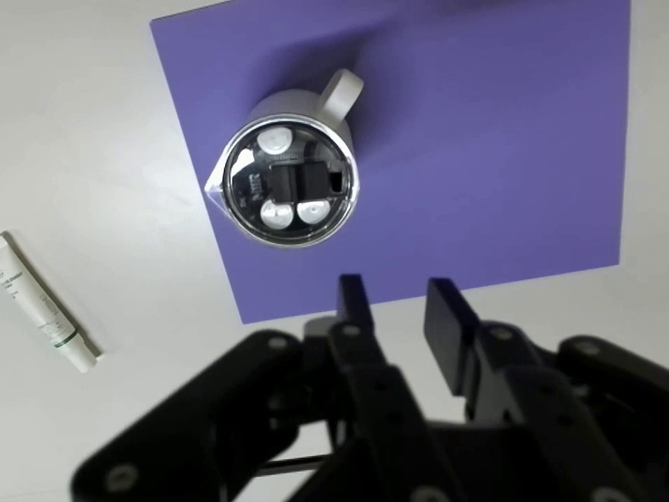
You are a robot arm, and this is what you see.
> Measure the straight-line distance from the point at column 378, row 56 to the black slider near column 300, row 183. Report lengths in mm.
Looks like 123 mm.
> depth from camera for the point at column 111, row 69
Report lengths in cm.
It's 36.9 cm away.
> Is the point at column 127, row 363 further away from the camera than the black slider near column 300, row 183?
Yes.
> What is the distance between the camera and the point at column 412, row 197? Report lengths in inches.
The camera is 16.3 in from the point at column 412, row 197.
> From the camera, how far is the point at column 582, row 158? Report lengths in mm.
About 403 mm.
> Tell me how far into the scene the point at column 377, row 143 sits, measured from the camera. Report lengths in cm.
It's 39.5 cm away.
